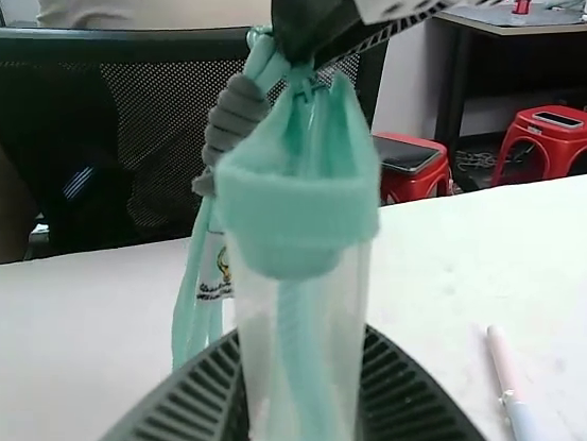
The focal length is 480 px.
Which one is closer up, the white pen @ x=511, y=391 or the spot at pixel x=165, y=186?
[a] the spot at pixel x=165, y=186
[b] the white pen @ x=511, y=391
b
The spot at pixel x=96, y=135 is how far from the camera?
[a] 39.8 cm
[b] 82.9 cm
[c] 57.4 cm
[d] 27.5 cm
c
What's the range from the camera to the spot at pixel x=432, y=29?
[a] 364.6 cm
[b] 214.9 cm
b
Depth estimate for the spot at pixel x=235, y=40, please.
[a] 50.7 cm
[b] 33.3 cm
a
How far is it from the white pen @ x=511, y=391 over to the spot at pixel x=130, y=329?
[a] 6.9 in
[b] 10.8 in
b
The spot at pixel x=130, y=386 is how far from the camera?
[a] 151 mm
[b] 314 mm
b
